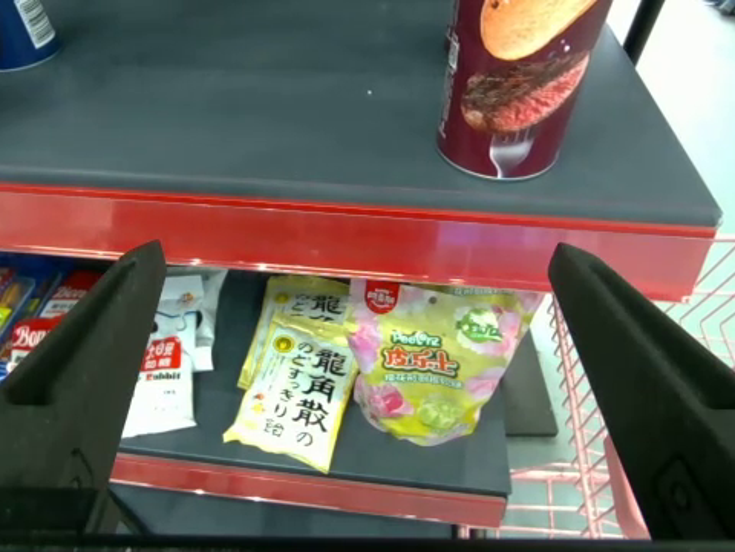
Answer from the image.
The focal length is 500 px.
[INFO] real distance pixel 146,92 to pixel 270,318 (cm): 39.5
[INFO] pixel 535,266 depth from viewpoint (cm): 27.2
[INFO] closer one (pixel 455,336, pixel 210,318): pixel 455,336
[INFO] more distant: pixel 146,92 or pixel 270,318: pixel 270,318
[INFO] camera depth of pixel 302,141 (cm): 29.3
